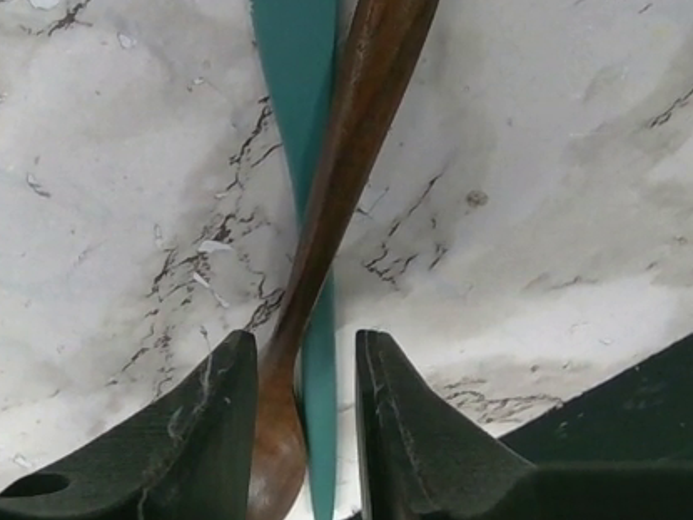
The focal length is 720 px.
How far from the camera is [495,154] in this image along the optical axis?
0.452ft

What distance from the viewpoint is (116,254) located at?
0.15m

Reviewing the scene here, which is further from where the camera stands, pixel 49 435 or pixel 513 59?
pixel 49 435

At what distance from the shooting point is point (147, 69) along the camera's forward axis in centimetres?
12.3

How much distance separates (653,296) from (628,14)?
2.78 inches

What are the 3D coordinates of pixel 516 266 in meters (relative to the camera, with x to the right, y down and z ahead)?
(0.037, 0.001, 0.157)

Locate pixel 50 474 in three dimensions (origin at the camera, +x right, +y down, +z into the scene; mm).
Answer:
(-31, 23, 77)

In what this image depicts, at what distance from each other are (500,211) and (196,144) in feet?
0.20

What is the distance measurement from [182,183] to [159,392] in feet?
0.21

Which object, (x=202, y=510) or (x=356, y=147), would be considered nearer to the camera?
(x=202, y=510)

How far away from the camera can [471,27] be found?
0.12 meters

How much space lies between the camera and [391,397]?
0.10m

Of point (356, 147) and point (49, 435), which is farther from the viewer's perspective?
point (49, 435)

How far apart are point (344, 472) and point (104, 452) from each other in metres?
0.13

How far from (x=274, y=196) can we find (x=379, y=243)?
0.03 m

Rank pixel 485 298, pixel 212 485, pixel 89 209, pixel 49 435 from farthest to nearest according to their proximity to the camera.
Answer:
1. pixel 49 435
2. pixel 485 298
3. pixel 89 209
4. pixel 212 485

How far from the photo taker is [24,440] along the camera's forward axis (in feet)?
0.62

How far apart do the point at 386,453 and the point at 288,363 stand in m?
0.08

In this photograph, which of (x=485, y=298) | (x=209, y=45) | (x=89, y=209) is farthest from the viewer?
(x=485, y=298)

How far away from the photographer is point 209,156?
13.5cm

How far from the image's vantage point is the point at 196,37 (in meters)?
0.12

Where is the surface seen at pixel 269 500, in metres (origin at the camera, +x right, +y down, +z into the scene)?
(-0.019, 0.061, 0.183)

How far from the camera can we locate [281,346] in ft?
0.54
